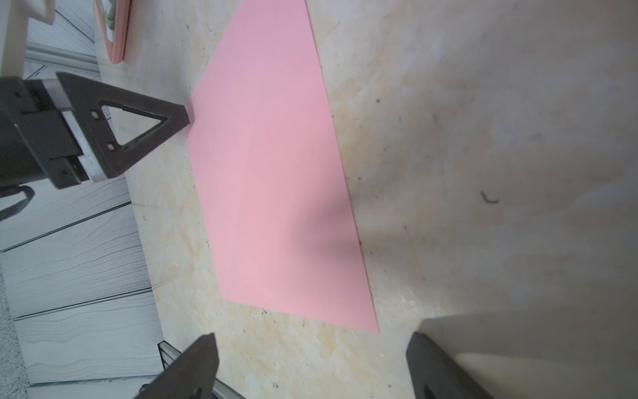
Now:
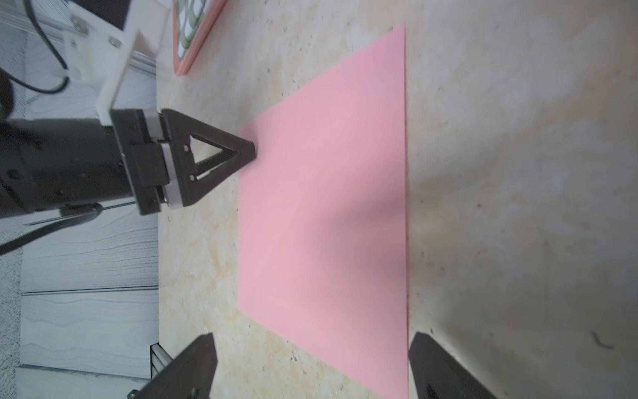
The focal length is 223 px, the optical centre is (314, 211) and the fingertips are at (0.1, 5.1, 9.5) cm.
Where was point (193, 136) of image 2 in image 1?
[107, 103]
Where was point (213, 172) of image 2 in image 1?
[140, 141]
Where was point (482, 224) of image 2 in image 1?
[383, 119]
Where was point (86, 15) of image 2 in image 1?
out of view
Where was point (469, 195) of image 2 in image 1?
[369, 92]
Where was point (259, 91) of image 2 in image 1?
[185, 53]
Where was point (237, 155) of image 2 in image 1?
[168, 121]
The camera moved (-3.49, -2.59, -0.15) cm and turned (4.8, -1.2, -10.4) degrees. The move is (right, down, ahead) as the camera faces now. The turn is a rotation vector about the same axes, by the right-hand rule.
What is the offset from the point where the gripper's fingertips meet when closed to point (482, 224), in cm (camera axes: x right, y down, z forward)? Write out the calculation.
Same point in image 1: (383, 119)
Lens distortion: small
With the camera's turn undone = (383, 119) rotated by (-4.8, 1.2, 10.4) degrees = (400, 153)
Shift in x = 400 - 482 = -82 px
Pixels from centre = 400 - 314 = 86 px
Depth = (focal length * move right - pixels from centre * move ahead) / shift = (223 * (-3.49) - 86 * (-0.15)) / (-82) = (-778.27 - (-12.9)) / (-82) = -765.37 / (-82) = 9.3 cm
Right of the camera = (x - centre x) * depth / focal length = (482 - 314) * 9.3 / 223 = 7.0 cm
Down from the camera = (y - centre y) * depth / focal length = (224 - 211) * 9.3 / 223 = 0.5 cm
Offset = (right, down, depth) - fingertips = (7.0, 0.5, 9.3) - (0.1, 5.1, 9.5) = (6.9, -4.6, -0.2) cm
Between the fingers? no
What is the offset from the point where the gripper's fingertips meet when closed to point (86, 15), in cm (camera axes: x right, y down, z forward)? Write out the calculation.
Same point in image 1: out of view, so can't triangulate
Depth by eye ~ 15.2 cm
Right of the camera ~ -15.4 cm
Down from the camera ~ -12.4 cm
Offset = (right, down, depth) - fingertips = (-15.4, -12.4, 15.2) - (0.1, 5.1, 9.5) = (-15.5, -17.5, 5.7) cm
Between the fingers? no
